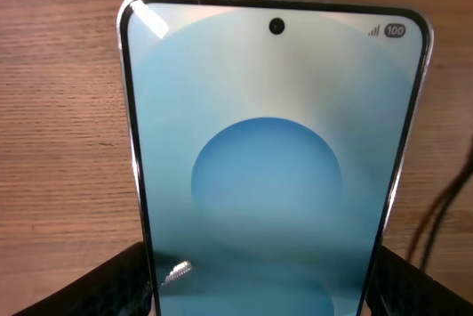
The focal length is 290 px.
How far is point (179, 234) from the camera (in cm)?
8.3
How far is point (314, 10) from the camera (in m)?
0.06
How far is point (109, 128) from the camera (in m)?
0.16
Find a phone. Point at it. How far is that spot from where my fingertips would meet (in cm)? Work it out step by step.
Where the fingertips would meet: at (259, 258), depth ≈ 9.5 cm
Phone: at (273, 85), depth ≈ 6.8 cm
Forward = object depth - fingertip depth = 6.8 - 9.5 = -2.7 cm
Right of the fingertips ≈ 0.3 cm
Down from the fingertips ≈ -5.0 cm
Total distance = sqrt(forward^2 + right^2 + down^2) = sqrt((-2.7)^2 + 0.3^2 + (-5.0)^2) = 5.7 cm
